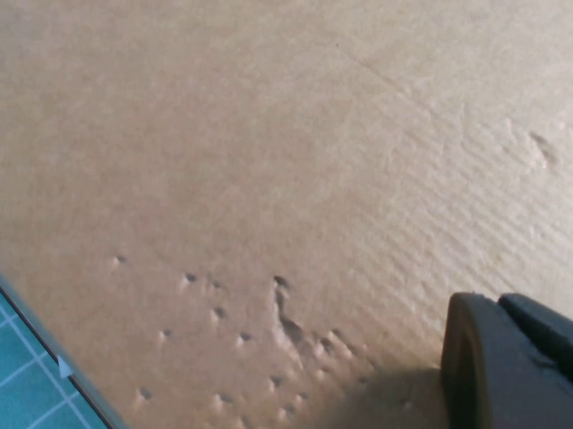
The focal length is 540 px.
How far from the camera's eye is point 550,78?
6.55 inches

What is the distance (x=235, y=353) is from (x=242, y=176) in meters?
0.046

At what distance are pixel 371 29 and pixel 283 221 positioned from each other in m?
0.078

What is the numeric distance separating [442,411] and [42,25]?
0.150 meters

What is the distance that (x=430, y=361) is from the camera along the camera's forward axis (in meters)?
0.116

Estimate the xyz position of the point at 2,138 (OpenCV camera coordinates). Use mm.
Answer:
(-72, -20, 138)

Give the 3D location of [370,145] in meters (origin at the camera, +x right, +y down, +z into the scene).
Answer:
(0.022, -0.020, 0.147)

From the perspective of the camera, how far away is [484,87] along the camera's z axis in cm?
16.2

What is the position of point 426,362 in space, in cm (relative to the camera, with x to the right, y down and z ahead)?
(2.9, 3.0, 11.6)

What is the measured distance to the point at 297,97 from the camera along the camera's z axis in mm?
154

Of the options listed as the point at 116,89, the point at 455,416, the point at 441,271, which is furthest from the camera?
the point at 116,89

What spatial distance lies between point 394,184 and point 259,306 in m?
0.049

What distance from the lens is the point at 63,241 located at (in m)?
0.124

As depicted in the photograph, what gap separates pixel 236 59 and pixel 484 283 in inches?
3.66

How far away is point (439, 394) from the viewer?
113mm

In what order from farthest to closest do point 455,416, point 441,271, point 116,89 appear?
1. point 116,89
2. point 441,271
3. point 455,416

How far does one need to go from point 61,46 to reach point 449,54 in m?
0.115

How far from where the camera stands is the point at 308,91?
6.13 inches

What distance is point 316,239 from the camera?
5.10 inches

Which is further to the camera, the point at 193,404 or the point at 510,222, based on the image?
the point at 510,222

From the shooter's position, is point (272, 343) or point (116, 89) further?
point (116, 89)

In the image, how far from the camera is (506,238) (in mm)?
134

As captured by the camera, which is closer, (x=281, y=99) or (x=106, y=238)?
(x=106, y=238)
